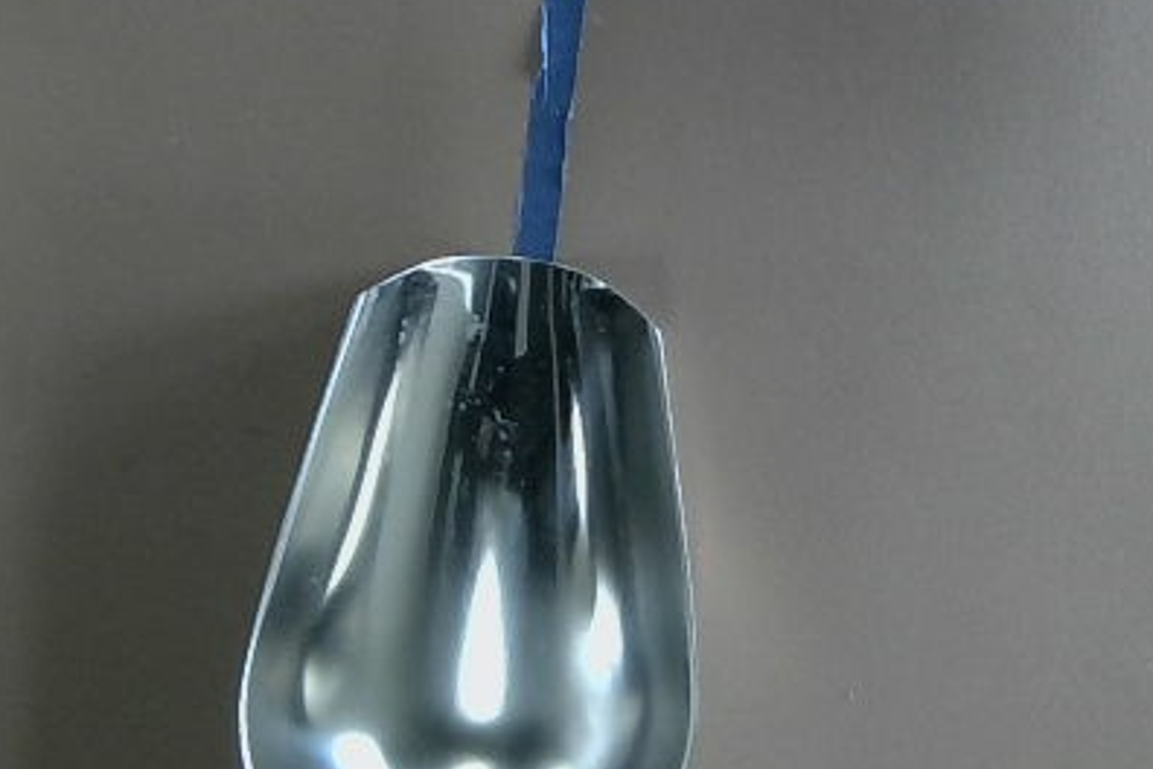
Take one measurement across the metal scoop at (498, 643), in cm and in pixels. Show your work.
Physical size ≈ 9.7 cm
Edges: (251, 643), (691, 643)
Apparent size = 691 - 251 = 440 px
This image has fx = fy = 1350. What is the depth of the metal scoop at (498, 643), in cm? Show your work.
Distance = focal length × physical size / apparent size = 1350 × 9.7 / 440 = 29.8 cm
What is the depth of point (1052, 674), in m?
0.327
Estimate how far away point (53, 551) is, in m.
0.327
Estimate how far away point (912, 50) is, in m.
0.321
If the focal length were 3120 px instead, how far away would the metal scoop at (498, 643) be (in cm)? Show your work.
Distance = focal length × physical size / apparent size = 3120 × 9.7 / 440 = 68.8 cm
